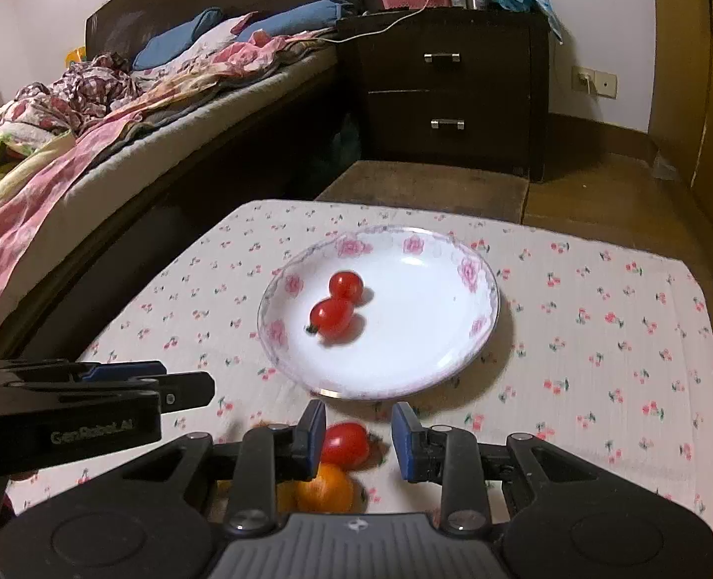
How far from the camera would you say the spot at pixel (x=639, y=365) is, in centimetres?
roughly 22.4 cm

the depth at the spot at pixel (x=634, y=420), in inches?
roughly 7.6 in

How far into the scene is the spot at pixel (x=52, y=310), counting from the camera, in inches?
roughly 12.7 in

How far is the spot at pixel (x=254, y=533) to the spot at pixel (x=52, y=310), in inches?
roughly 17.0 in

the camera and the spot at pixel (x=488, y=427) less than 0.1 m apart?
no

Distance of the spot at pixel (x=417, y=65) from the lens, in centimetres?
roughly 86.6 cm

